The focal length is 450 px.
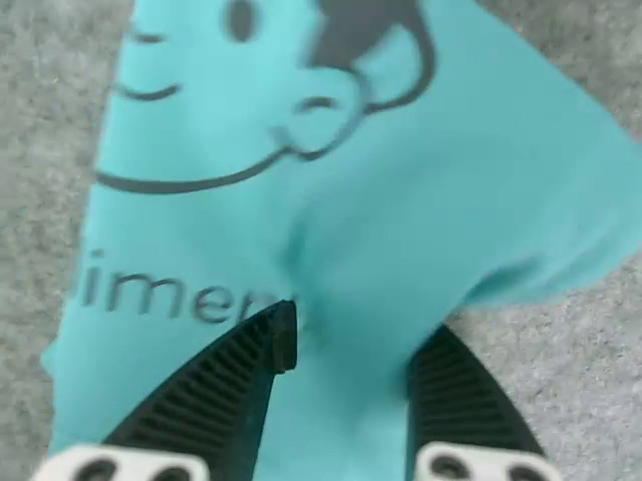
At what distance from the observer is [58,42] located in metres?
0.135

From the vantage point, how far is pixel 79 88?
0.457ft

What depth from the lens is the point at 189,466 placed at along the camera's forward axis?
0.233ft

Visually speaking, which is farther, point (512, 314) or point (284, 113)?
point (512, 314)

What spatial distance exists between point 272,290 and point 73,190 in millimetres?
74

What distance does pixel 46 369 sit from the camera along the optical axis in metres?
0.165

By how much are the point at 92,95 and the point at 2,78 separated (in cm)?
2.6

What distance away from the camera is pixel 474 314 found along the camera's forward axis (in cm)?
17.9

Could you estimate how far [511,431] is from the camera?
85mm

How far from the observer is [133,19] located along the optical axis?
12.9 cm

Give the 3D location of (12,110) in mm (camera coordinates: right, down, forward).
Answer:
(-98, -40, 139)

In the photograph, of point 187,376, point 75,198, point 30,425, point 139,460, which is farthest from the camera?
point 30,425

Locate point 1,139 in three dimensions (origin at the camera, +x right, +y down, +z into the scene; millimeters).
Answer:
(-103, -32, 141)

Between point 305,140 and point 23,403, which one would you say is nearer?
point 305,140

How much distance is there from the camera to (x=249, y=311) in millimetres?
136

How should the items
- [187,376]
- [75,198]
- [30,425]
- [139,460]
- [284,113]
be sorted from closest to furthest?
[139,460]
[187,376]
[284,113]
[75,198]
[30,425]

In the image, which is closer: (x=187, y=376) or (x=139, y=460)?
(x=139, y=460)

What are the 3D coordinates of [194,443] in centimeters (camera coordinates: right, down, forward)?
(-2.5, 3.6, 8.2)

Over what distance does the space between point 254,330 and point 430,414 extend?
1.98 inches

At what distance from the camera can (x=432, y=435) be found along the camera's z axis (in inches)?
3.31

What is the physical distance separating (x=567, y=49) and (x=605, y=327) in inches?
4.40

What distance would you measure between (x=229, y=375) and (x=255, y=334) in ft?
0.061

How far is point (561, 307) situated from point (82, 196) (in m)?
0.182
